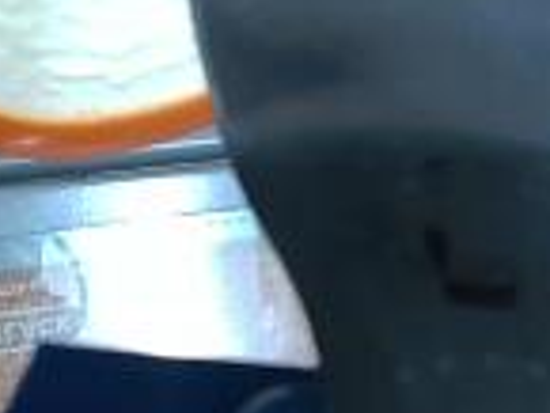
Prompt: Is the point at column 85, row 126 in front of the point at column 115, row 164, as seen from the camera? Return a boolean.
Response: True

Prompt: Is the point at column 180, row 229 in front of the point at column 180, row 51, as seen from the camera? Return a boolean.
Response: False

Prompt: Is the point at column 5, row 81 in front of the point at column 233, row 229, as seen from the camera? Return a boolean.
Response: True

